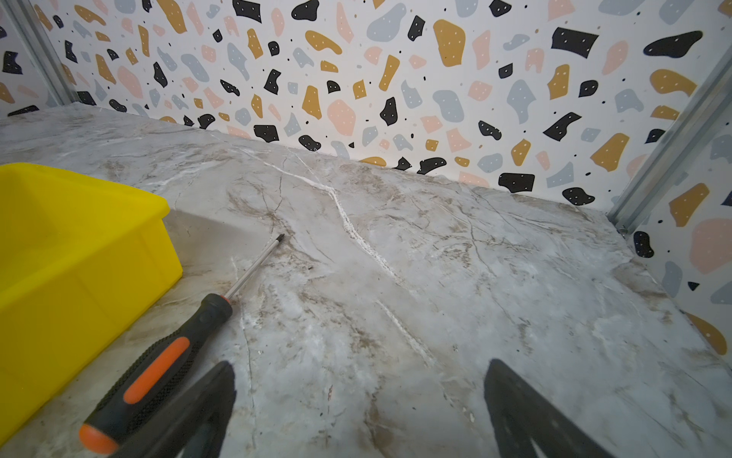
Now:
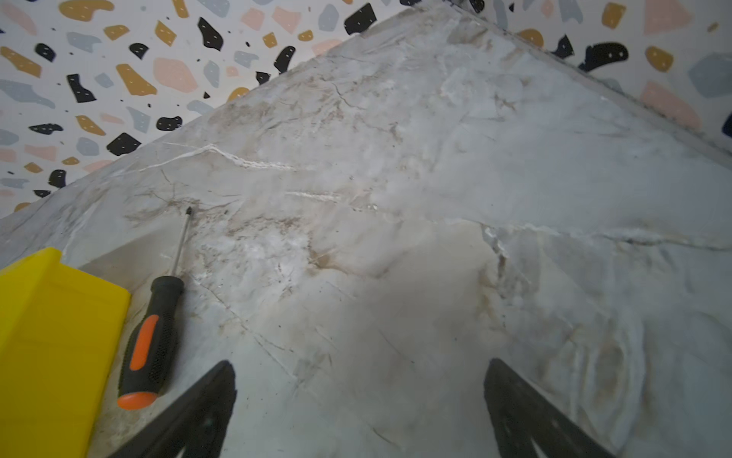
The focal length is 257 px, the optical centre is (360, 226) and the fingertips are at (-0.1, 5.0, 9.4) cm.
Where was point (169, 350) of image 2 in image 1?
[170, 392]
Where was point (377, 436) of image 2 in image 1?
out of view
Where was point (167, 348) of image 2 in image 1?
[171, 388]
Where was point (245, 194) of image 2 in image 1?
[337, 264]
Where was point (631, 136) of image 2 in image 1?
out of view
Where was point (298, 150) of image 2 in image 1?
[409, 263]
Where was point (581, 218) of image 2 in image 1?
out of view
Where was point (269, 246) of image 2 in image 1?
[331, 352]
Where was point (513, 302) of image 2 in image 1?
out of view
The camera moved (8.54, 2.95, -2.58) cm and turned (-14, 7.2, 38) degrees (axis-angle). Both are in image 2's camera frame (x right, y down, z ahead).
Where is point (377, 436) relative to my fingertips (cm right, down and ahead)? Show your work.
Same point in image 1: out of view, so can't triangulate
Estimated depth ≈ 14.5 cm
Right of the camera ≈ 0.9 cm
Down from the camera ≈ 11.1 cm
Offset = (right, down, depth) - fingertips = (0.9, 11.1, 14.5) - (-0.1, 5.0, 9.4) = (1.0, 6.1, 5.1) cm
Between the fingers? no
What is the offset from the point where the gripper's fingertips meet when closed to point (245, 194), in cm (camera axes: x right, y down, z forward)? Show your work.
Same point in image 1: (337, 264)
Lens distortion: small
Without the rotation = (337, 264) rotated by (14, -7.2, -38) degrees = (315, 222)
Disparity in x = 315 - 245 = 70 px
Pixels from centre = 315 - 360 = -45 px
Depth = (focal length × move right - pixels from centre × move ahead) / disparity = (257 × 8.54 - (-45) × (-2.58)) / 70 = (2194.78 - 116.1) / 70 = 2078.68 / 70 = 29.7 cm
Right of the camera ≈ -13.3 cm
Down from the camera ≈ -3.5 cm
Offset = (right, down, depth) - fingertips = (-13.3, -3.5, 29.7) - (-0.1, 5.0, 9.4) = (-13.2, -8.5, 20.3) cm
Between the fingers? no
